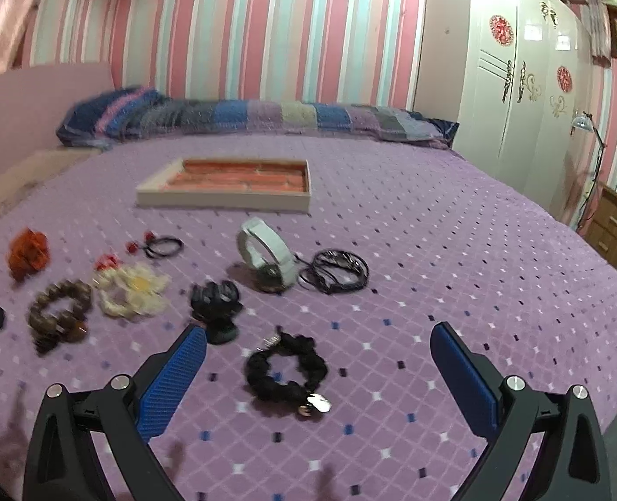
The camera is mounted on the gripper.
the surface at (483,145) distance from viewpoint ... 1341 mm
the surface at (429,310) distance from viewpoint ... 278 mm
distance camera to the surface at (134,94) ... 1259 mm
